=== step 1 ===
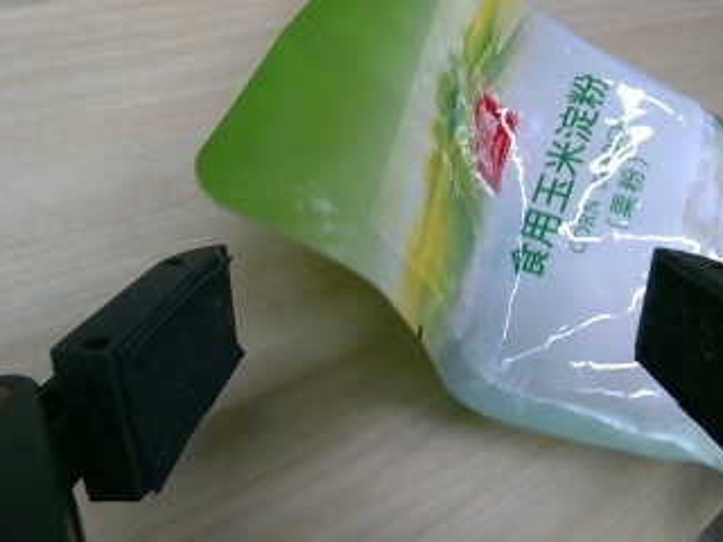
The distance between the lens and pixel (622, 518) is 146 mm.
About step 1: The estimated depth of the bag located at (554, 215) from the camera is 148 mm.
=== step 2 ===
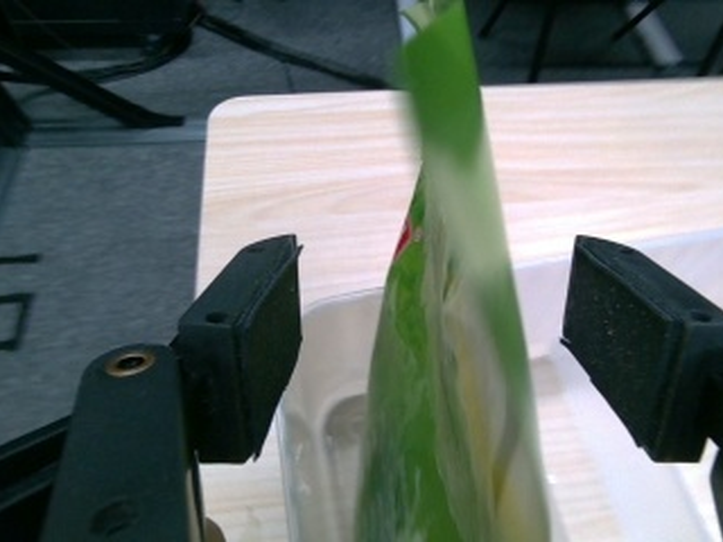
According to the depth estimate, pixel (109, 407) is 66 mm from the camera.
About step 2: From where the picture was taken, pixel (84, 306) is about 969 mm away.
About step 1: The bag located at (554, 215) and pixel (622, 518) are 97 mm apart.
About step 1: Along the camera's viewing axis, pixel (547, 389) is 137 mm out.
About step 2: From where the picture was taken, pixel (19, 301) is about 976 mm away.
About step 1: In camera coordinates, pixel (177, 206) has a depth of 134 mm.
